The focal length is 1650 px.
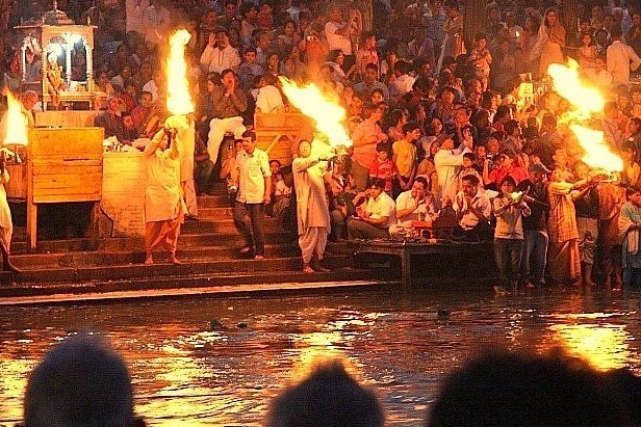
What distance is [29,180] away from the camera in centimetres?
2086

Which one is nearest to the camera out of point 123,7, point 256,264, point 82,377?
point 82,377

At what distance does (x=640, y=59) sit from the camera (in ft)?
91.0

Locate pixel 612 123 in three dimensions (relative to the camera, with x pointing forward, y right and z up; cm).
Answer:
(2469, 435, 135)

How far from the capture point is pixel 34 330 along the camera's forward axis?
1659cm

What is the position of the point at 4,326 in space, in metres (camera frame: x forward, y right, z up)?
(17.02, -3.27, -1.17)

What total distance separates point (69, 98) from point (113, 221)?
5.86 feet

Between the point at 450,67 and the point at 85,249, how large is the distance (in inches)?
303

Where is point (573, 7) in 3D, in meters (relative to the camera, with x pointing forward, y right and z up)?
(28.81, 4.42, 3.59)

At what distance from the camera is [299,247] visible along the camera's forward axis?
22023 millimetres

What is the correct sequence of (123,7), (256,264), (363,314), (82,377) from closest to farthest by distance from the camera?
(82,377) < (363,314) < (256,264) < (123,7)

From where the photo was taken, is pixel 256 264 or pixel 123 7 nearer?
pixel 256 264

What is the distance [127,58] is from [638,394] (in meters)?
20.5

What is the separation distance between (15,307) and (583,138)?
7676 mm

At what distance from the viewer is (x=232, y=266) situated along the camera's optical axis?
21.2m

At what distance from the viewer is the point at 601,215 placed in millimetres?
22227

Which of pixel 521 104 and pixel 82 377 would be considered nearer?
pixel 82 377

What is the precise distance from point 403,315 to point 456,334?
1.94 metres

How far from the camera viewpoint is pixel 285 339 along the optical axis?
15711 mm

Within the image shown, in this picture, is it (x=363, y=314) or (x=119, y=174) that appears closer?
(x=363, y=314)

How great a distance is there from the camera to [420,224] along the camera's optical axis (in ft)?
71.3

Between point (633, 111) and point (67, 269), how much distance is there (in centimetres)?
945

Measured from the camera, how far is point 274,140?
22.8 meters
